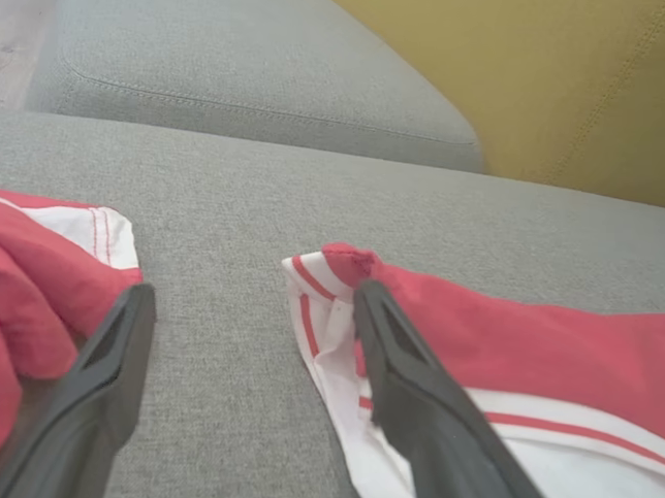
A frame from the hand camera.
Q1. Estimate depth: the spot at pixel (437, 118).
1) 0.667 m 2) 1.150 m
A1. 1

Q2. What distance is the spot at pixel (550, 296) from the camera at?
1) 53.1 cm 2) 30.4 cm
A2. 2

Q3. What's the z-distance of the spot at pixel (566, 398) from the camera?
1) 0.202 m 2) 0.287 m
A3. 1

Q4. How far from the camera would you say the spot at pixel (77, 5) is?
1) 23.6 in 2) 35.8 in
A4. 1

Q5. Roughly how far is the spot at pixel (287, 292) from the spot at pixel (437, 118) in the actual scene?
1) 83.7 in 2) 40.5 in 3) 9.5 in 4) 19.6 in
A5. 4

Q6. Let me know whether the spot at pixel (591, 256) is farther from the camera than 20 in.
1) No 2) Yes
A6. 1

